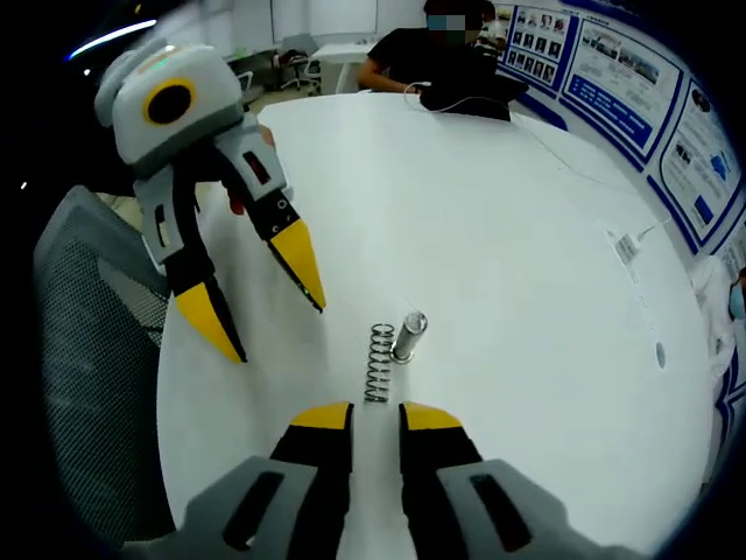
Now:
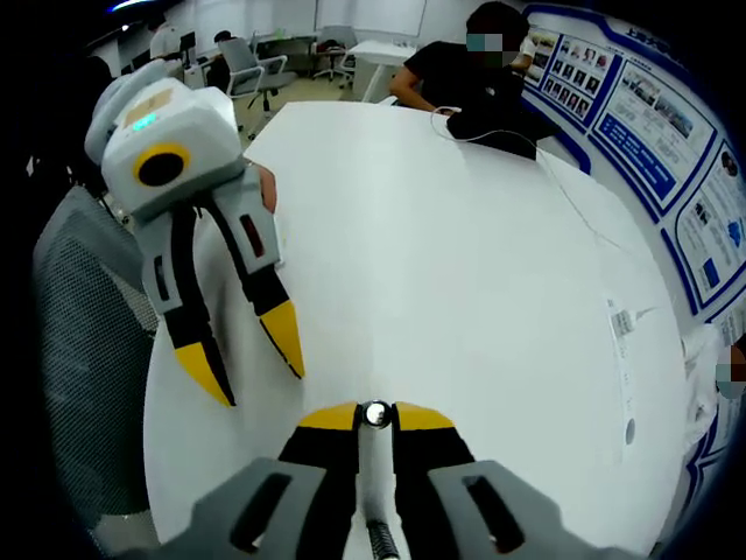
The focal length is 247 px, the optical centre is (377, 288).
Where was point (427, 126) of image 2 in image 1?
[401, 104]
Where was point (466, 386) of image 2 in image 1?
[490, 317]
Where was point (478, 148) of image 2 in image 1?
[453, 117]
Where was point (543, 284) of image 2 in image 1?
[540, 221]
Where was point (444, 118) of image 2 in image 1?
[417, 96]
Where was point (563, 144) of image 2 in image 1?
[537, 112]
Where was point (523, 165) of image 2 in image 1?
[500, 126]
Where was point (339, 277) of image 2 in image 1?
[343, 233]
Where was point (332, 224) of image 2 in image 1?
[328, 192]
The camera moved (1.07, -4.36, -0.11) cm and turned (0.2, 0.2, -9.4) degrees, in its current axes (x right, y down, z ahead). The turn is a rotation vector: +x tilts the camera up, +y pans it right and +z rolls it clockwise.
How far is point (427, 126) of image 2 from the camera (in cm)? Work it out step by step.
Match in image 1: (401, 104)
Lens distortion: too large to triangulate
Estimated depth ≈ 41.4 cm
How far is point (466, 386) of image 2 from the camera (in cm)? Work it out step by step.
Match in image 1: (490, 317)
Lens distortion: too large to triangulate
Estimated depth ≈ 18.6 cm
